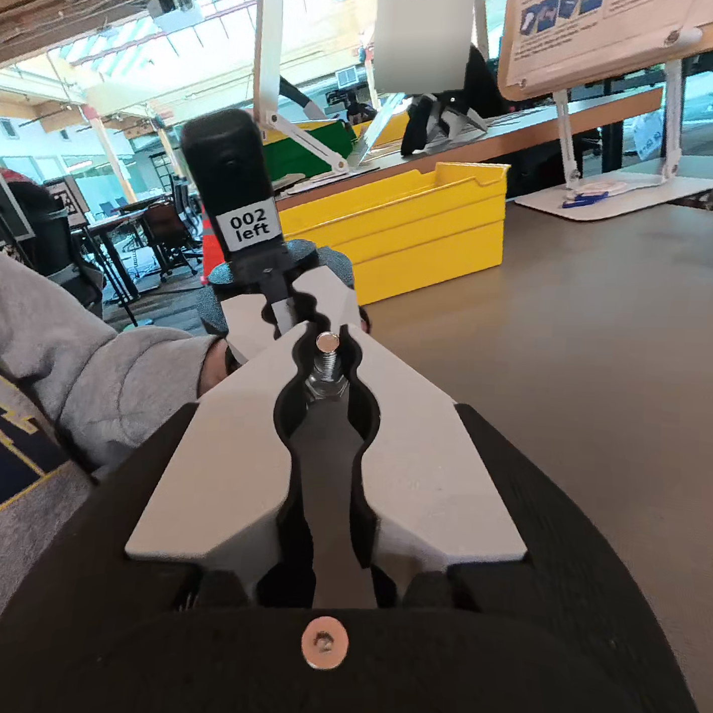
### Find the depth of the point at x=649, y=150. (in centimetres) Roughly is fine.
Approximately 319 centimetres.

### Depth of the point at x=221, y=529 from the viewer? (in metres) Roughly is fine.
Close to 0.07 metres.

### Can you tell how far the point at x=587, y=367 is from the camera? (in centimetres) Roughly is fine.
It's 28 centimetres away.

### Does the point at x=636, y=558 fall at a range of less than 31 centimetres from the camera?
Yes

